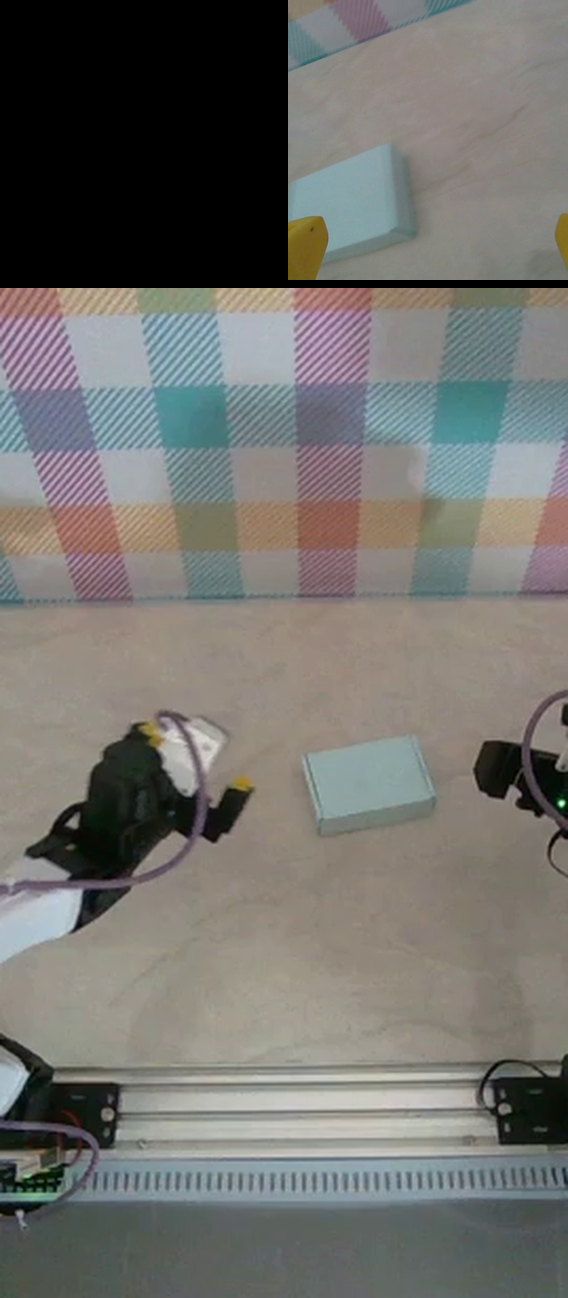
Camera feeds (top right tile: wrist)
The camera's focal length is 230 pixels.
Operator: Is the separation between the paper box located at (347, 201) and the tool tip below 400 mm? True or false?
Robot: true
